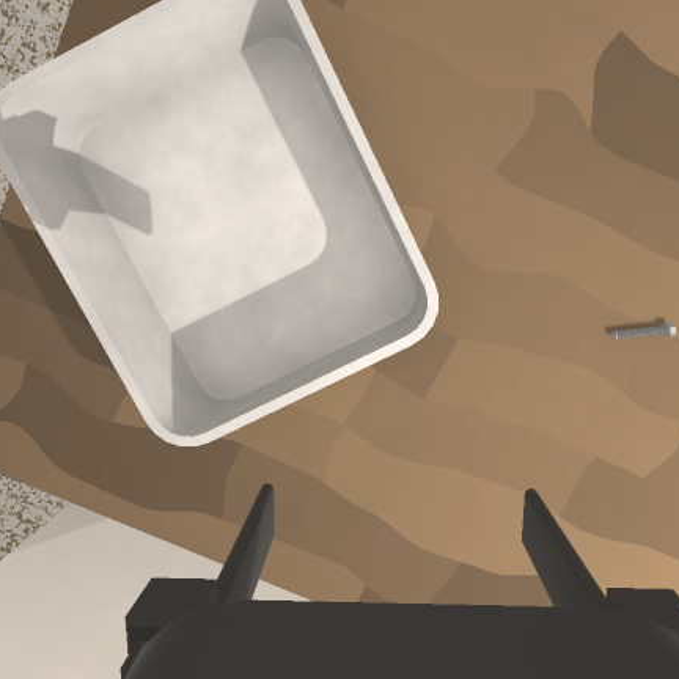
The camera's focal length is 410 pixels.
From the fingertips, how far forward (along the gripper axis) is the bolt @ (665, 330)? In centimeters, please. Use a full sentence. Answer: The approach depth from the fingertips to the bolt @ (665, 330) is about 16.6 centimeters.
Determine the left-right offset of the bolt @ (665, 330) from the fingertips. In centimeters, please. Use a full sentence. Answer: The arm's lateral step to align the jaws with the bolt @ (665, 330) is 20.1 centimeters to the right.
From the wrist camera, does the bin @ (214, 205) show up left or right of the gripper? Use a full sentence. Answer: Horizontally, the bin @ (214, 205) is offset from the gripper to the left.
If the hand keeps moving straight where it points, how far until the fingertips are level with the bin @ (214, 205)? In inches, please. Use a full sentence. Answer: The fingertips would draw level with the bin @ (214, 205) after a forward move of 6.7 inches.
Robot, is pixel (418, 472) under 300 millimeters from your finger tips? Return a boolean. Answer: True
